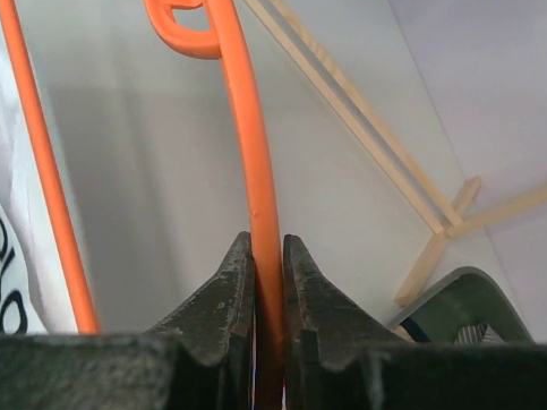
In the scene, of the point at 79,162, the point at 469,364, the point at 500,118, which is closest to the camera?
the point at 469,364

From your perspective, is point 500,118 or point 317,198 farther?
point 500,118

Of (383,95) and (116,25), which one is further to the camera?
(383,95)

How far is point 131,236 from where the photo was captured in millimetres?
440

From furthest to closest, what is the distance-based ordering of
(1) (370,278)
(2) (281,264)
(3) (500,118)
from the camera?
(3) (500,118)
(1) (370,278)
(2) (281,264)

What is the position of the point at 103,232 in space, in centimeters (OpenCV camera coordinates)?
(-14.8, 2.4, 42.9)

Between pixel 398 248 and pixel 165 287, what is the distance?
0.985 ft

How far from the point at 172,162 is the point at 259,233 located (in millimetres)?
391

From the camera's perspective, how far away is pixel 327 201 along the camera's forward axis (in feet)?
1.885

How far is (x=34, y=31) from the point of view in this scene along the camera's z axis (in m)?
0.463

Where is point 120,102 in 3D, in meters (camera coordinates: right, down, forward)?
(-0.152, -0.102, 0.483)

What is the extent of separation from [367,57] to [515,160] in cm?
25.9

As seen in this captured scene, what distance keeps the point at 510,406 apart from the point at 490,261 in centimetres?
72.9

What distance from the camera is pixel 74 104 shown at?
457 mm

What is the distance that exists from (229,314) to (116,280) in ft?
1.176

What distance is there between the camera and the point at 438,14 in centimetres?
75.0

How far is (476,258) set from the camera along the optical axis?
2.220 feet

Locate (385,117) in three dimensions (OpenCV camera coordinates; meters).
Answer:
(0.159, -0.125, 0.689)

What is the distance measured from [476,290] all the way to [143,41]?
483 mm

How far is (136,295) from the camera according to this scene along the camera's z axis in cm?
42.4

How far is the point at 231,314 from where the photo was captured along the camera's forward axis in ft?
0.286

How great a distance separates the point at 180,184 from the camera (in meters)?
0.483

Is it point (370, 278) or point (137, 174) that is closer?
point (137, 174)
